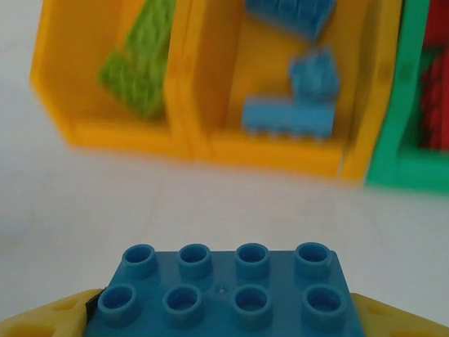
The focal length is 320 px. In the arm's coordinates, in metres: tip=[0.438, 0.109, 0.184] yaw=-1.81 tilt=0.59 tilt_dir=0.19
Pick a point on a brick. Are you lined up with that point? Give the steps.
Brick: at (224, 328)
Going straight down, the gripper lands at: (222, 311)
Gap right in the picture: about 0.006 m
Gap up in the picture: about 0.002 m
Picture right, in the arm's axes = (cos(yaw), sin(yaw)) = (cos(-1.81), sin(-1.81)) = (-0.237, -0.972)
Picture up, in the arm's axes = (-sin(yaw), cos(yaw)) = (0.972, -0.237)
Move = gap right * picture right + gap up * picture up = 0.006 * (-0.237, -0.972) + 0.002 * (0.972, -0.237) = (0.001, -0.006) m
New position = tip + move = (0.438, 0.109) + (0.001, -0.006) = (0.439, 0.103) m
Length of the move = sqrt(0.001^2 + (-0.006)^2) = 0.006 m
Lined up (within 0.02 m)? 0.006 < 0.02, so yes
